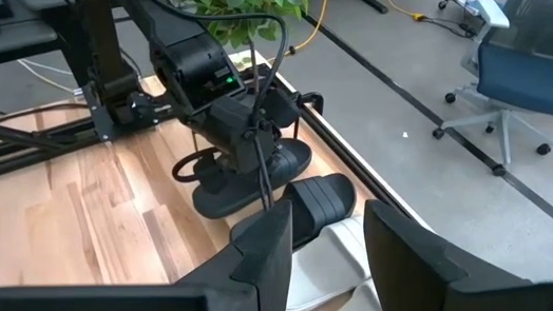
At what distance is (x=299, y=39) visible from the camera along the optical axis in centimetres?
288.6

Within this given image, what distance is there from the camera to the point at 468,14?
130.12 inches

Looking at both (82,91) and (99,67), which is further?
(82,91)

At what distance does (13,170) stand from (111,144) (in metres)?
0.18

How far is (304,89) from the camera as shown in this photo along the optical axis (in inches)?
95.17

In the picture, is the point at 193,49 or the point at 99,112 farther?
the point at 99,112

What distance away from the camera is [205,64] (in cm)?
40.0

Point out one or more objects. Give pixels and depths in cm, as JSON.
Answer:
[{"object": "office chair", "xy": [541, 65], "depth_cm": 178.0}]

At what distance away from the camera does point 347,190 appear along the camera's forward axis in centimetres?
59.3

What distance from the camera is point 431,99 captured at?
2358 millimetres

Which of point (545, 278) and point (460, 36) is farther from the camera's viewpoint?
point (460, 36)

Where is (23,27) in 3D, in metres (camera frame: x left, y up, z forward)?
(0.678, 0.344, 0.958)

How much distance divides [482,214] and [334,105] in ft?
3.63

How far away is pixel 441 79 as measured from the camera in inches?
99.65

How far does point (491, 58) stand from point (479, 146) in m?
0.53

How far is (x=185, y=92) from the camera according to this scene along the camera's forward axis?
396mm

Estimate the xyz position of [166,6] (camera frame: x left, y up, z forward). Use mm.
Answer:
(131, 178, 416)

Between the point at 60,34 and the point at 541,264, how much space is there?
2.08m
